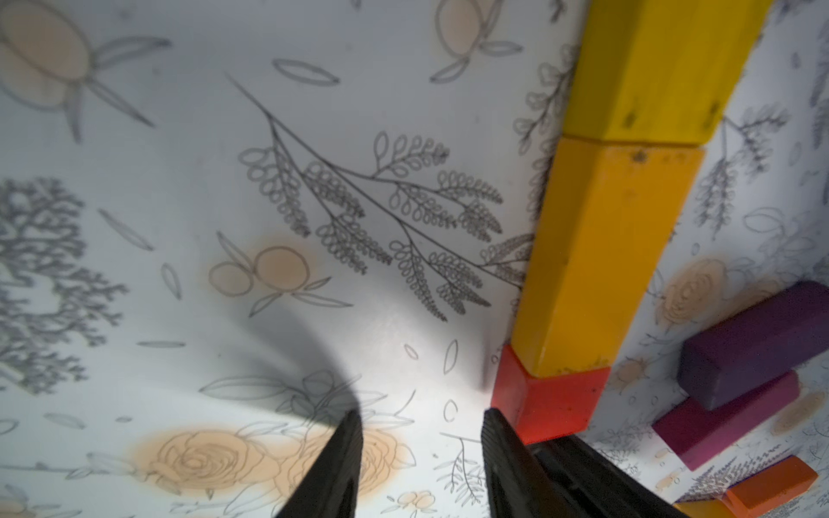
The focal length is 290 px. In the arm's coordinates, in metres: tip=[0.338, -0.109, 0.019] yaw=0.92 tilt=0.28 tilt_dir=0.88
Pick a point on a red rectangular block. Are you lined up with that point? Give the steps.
Red rectangular block: pixel (551, 399)
Where the gripper would land: (415, 409)
Offset right in the image ≈ 0.039 m
Offset up in the image ≈ 0.010 m
Image right, in the arm's axes = (cos(yaw), sin(yaw)) = (cos(0.92), sin(0.92)) = (0.606, 0.796)
Image up, in the arm's axes = (-sin(yaw), cos(yaw)) = (-0.796, 0.606)
Move = offset right · image right + offset up · image up = 0.039 · (0.606, 0.796) + 0.010 · (-0.796, 0.606) = (0.016, 0.037) m
Goal = tip + move = (0.338, -0.109) + (0.016, 0.037) = (0.354, -0.072) m
Distance to move = √(0.016² + 0.037²) = 0.040 m
Lined up (within 0.02 m)? 0.040 ≥ 0.02, so no
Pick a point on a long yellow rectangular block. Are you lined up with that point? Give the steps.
Long yellow rectangular block: pixel (659, 67)
Where the gripper would land: (415, 409)
Offset right in the image ≈ 0.043 m
Offset up in the image ≈ 0.093 m
Image right, in the arm's axes = (cos(yaw), sin(yaw)) = (cos(0.92), sin(0.92)) = (0.606, 0.796)
Image up, in the arm's axes = (-sin(yaw), cos(yaw)) = (-0.796, 0.606)
Move = offset right · image right + offset up · image up = 0.043 · (0.606, 0.796) + 0.093 · (-0.796, 0.606) = (-0.048, 0.091) m
Goal = tip + move = (0.338, -0.109) + (-0.048, 0.091) = (0.290, -0.018) m
Distance to move = √((-0.048)² + 0.091²) = 0.103 m
Lined up (within 0.02 m)? 0.103 ≥ 0.02, so no
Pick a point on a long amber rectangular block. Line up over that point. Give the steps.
Long amber rectangular block: pixel (605, 232)
Where the gripper would land: (415, 409)
Offset right in the image ≈ 0.041 m
Offset up in the image ≈ 0.062 m
Image right, in the arm's axes = (cos(yaw), sin(yaw)) = (cos(0.92), sin(0.92)) = (0.606, 0.796)
Image up, in the arm's axes = (-sin(yaw), cos(yaw)) = (-0.796, 0.606)
Move = offset right · image right + offset up · image up = 0.041 · (0.606, 0.796) + 0.062 · (-0.796, 0.606) = (-0.025, 0.070) m
Goal = tip + move = (0.338, -0.109) + (-0.025, 0.070) = (0.313, -0.039) m
Distance to move = √((-0.025)² + 0.070²) = 0.074 m
Lined up before the move (within 0.02 m)? 0.074 ≥ 0.02, so no
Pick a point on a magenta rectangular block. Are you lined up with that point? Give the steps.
Magenta rectangular block: pixel (727, 417)
Where the gripper would land: (415, 409)
Offset right in the image ≈ 0.140 m
Offset up in the image ≈ -0.034 m
Image right, in the arm's axes = (cos(yaw), sin(yaw)) = (cos(0.92), sin(0.92)) = (0.606, 0.796)
Image up, in the arm's axes = (-sin(yaw), cos(yaw)) = (-0.796, 0.606)
Move = offset right · image right + offset up · image up = 0.140 · (0.606, 0.796) + (-0.034) · (-0.796, 0.606) = (0.112, 0.091) m
Goal = tip + move = (0.338, -0.109) + (0.112, 0.091) = (0.450, -0.018) m
Distance to move = √(0.112² + 0.091²) = 0.144 m
Lined up (within 0.02 m)? 0.144 ≥ 0.02, so no
